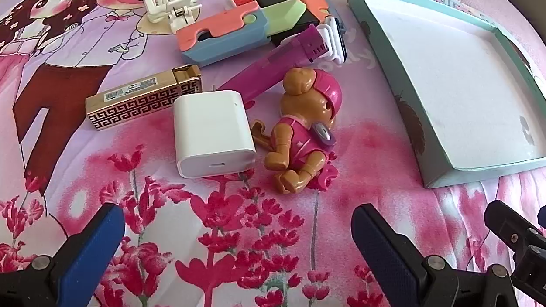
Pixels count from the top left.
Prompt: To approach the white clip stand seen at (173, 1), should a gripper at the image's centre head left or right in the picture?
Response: Left.

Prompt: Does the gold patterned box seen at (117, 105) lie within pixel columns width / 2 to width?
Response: No.

